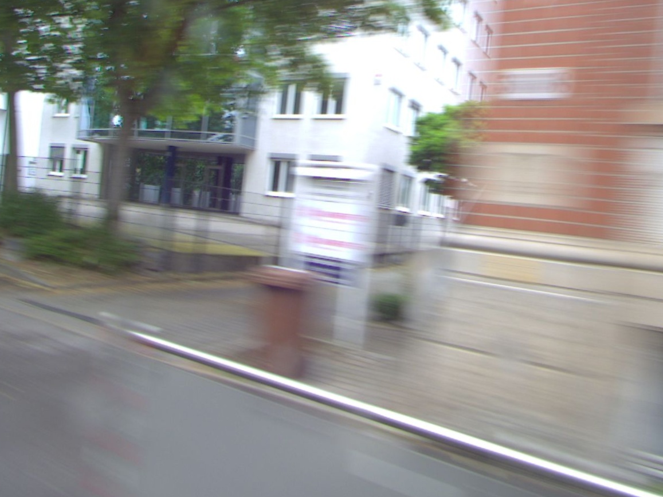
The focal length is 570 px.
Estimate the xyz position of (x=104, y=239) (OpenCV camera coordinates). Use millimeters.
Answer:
(-3518, -133, 8720)

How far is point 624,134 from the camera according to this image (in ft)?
11.4

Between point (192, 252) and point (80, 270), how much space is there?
2.72 meters

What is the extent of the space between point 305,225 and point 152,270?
3958mm

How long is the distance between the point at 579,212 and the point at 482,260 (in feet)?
2.11

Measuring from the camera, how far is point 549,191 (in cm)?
356

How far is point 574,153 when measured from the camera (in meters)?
3.48

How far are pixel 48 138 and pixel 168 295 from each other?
28.9 metres

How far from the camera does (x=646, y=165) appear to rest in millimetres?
3462

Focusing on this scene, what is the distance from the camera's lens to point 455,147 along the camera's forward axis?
61.8ft

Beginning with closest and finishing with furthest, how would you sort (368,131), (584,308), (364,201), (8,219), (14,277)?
(584,308)
(364,201)
(14,277)
(8,219)
(368,131)

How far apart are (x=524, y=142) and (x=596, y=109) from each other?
0.45 m

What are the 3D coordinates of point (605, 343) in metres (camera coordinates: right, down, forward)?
(1.61, 0.53, 3.37)

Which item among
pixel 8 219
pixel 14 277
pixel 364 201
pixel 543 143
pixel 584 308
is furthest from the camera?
pixel 8 219

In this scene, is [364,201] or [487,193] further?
[364,201]

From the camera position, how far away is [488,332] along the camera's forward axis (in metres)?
3.58

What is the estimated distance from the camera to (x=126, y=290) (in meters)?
8.46

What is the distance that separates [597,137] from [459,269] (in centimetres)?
115

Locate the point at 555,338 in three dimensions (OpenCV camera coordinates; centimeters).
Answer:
(133, 52, 340)

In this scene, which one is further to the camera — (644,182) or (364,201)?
(364,201)

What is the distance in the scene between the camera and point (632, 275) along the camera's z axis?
3.33m

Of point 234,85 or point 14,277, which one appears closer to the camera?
point 14,277

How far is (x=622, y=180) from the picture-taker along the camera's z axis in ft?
11.4
